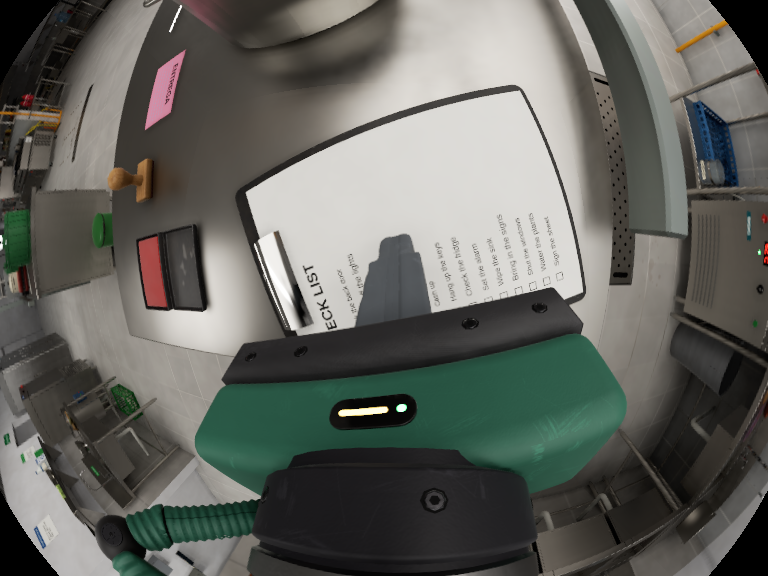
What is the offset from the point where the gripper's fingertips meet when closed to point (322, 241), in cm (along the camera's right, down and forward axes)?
(-6.8, -1.7, 5.4)

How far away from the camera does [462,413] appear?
0.045m

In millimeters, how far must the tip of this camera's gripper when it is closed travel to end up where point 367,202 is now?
69

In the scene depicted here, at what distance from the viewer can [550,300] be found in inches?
2.54

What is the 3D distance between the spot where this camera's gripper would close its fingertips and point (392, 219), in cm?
5.3

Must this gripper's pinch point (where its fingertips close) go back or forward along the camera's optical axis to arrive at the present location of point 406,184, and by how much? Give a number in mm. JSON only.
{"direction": "forward", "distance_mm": 32}

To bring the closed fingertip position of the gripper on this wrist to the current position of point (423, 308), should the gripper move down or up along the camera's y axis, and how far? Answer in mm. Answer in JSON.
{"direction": "down", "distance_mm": 34}

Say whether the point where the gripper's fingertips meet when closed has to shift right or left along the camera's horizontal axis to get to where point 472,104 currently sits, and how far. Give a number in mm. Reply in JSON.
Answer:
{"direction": "right", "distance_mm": 71}

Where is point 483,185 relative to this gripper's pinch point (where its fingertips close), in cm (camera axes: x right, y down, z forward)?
(7.7, -6.4, 2.3)

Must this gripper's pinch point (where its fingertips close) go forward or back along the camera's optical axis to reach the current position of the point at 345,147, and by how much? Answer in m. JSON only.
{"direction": "forward", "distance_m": 0.031}

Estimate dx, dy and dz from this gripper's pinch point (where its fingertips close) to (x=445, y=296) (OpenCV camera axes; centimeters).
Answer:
(4.5, 3.4, 4.9)

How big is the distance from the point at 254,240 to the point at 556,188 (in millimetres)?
305

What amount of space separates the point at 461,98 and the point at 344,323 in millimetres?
245

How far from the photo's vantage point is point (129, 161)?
255 mm

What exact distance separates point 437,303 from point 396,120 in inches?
6.81

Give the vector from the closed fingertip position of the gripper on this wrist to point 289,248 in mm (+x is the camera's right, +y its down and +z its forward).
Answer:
(-103, -13, 60)

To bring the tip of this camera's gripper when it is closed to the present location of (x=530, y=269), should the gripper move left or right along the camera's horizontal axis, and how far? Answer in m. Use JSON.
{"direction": "right", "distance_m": 0.125}

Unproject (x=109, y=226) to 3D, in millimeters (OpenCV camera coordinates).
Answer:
(-1857, -416, 1029)

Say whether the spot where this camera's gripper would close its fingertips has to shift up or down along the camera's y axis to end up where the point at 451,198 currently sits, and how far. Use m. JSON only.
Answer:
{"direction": "up", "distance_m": 0.052}

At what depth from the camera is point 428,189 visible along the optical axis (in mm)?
214
